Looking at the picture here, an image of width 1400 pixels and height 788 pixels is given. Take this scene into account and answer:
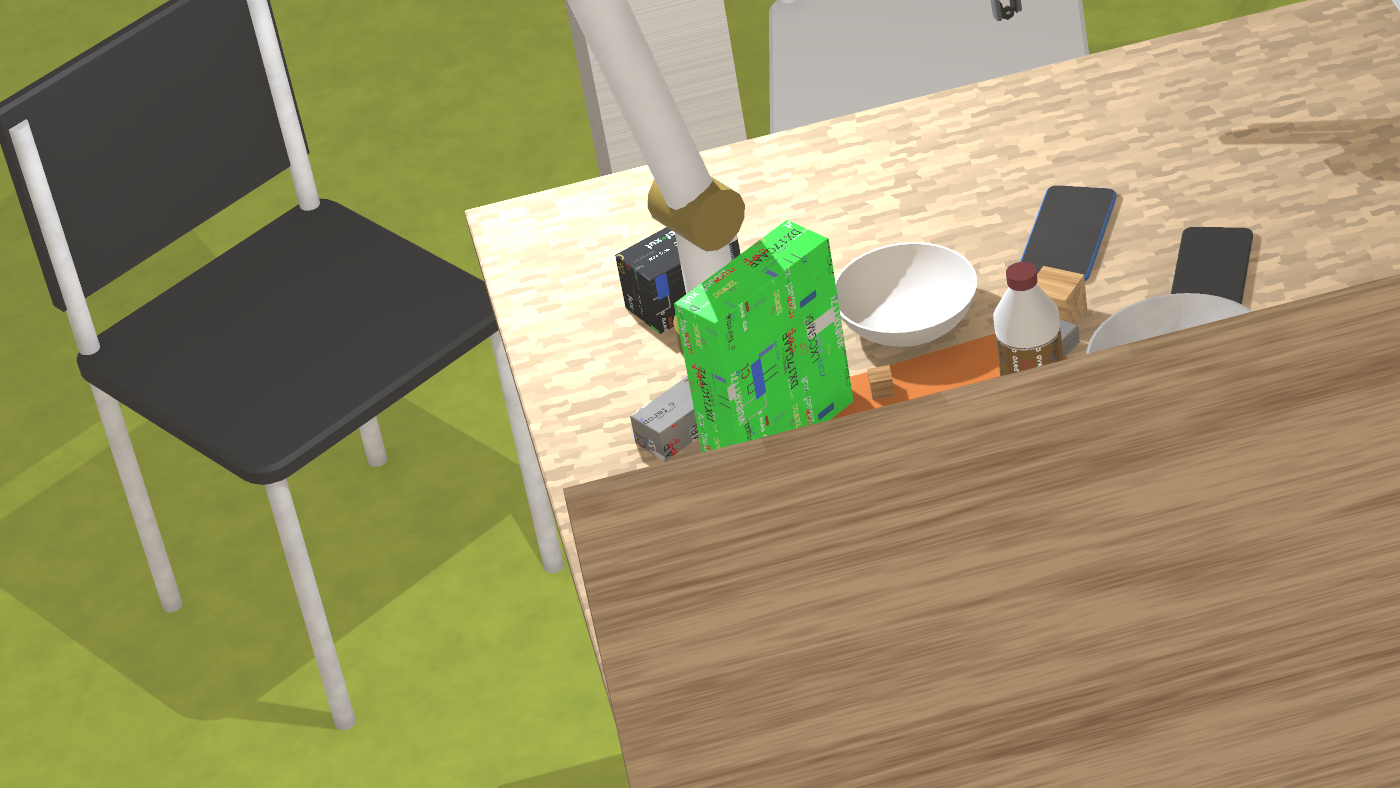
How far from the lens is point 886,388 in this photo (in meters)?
3.641

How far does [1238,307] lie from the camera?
3.613 m

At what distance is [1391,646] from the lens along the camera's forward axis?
320.6 centimetres

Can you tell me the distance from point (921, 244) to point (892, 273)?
0.044 metres

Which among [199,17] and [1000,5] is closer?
[1000,5]

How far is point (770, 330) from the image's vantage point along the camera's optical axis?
11.504 feet

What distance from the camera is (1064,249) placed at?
12.416 feet

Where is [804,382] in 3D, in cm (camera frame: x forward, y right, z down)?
(357.8, 10.5, -1.2)

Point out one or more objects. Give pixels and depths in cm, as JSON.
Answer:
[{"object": "bowl", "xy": [905, 293], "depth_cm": 376.8}]

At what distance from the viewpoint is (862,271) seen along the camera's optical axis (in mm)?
3762

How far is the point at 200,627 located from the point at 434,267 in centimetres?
63.1

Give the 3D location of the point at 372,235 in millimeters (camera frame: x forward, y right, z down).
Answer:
(4773, -438, -212)

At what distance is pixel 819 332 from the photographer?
140.38 inches

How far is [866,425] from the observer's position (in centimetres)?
292.0

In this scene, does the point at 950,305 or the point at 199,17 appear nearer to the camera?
the point at 950,305

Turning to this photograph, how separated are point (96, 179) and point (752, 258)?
4.419ft

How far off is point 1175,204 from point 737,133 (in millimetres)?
1572

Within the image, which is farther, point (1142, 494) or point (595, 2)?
point (595, 2)
